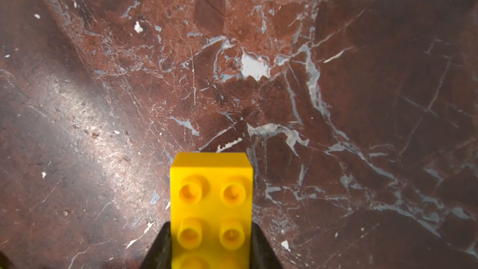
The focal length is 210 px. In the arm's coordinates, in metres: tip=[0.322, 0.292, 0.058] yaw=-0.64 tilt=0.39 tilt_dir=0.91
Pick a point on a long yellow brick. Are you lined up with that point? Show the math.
Long yellow brick: pixel (210, 192)
Where the gripper would land: (210, 231)
Gap right in the picture ≈ 0.000 m
Gap up in the picture ≈ 0.022 m
Picture right, in the arm's axes = (cos(yaw), sin(yaw)) = (cos(-0.64), sin(-0.64)) = (0.802, -0.597)
Picture up, in the arm's axes = (-sin(yaw), cos(yaw)) = (0.597, 0.802)
Move = gap right * picture right + gap up * picture up = 0.000 * (0.802, -0.597) + 0.022 * (0.597, 0.802) = (0.013, 0.018) m
Target = tip + move = (0.322, 0.292) + (0.013, 0.018) = (0.335, 0.310) m
Distance to move = sqrt(0.013^2 + 0.018^2) = 0.022 m
Lined up (within 0.02 m)? 0.022 >= 0.02, so no
